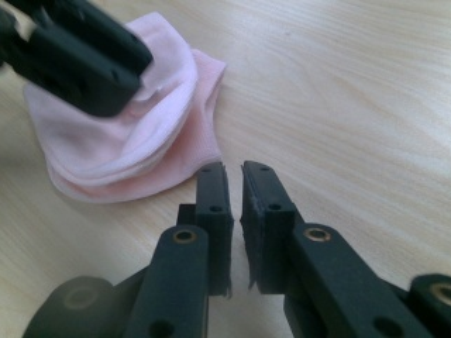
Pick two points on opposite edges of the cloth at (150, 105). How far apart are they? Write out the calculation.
True size ≈ 10.1 cm
Edges: (48, 166), (221, 63)
Apparent size = √((221 - 48)² + (166 - 63)²) = 201 px
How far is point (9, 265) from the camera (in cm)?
12.1
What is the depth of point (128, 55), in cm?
13.0
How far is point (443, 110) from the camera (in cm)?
14.8
